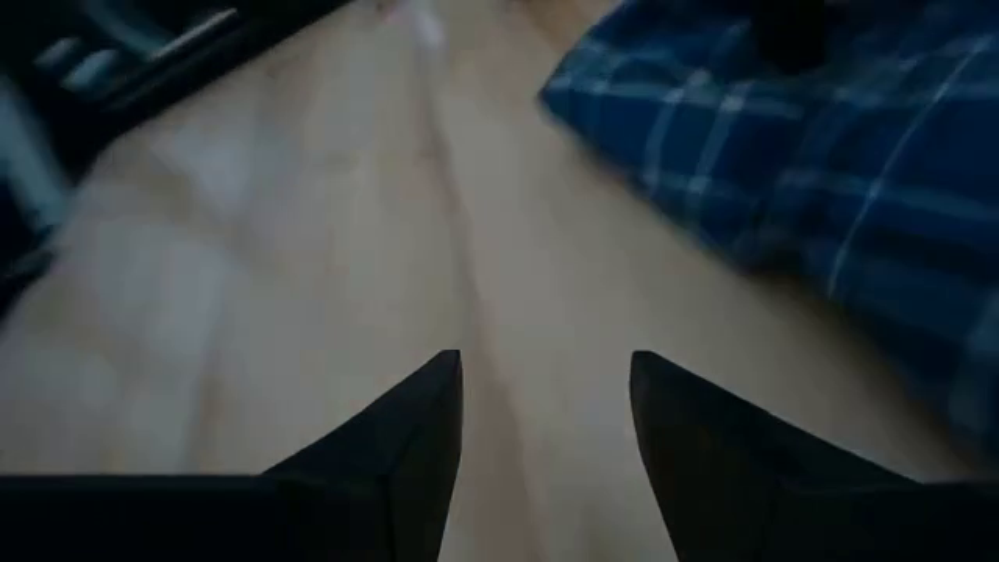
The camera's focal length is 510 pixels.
Input: left/right distance from the fingertips to the plaid shirt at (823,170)
(Unit: cm)
Output: Right 7.0 centimetres
Input: What's the approach distance from the fingertips to the plaid shirt? (Unit: cm)
Output: 3.3 centimetres
Input: How far do you have to raise or lower the gripper, in its own frame, to point straight at the plaid shirt? (Unit: cm)
Output: Up 3.8 centimetres
